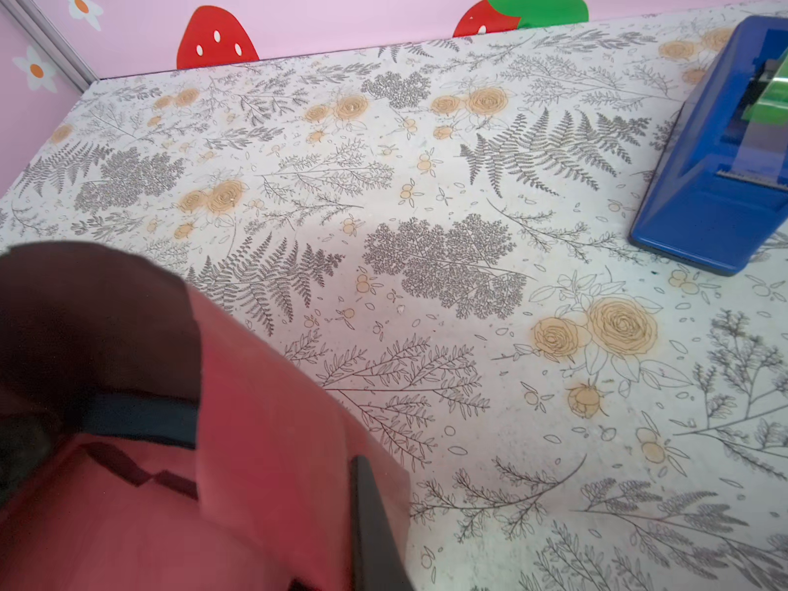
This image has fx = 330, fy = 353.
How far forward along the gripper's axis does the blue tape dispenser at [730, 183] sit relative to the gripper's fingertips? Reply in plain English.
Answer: Ignoring sideways offset, the blue tape dispenser at [730, 183] is ahead of the fingertips along the gripper's pointing direction by 12.3 centimeters.
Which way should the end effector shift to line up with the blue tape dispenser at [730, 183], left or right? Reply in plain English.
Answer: To grasp the blue tape dispenser at [730, 183], the jaws have to slide right.
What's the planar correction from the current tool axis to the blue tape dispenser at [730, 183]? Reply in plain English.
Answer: In the end effector's frame, pointing the fingers straight at the blue tape dispenser at [730, 183] calls for a shift of 21.1 centimeters to the right and 5.3 centimeters up.
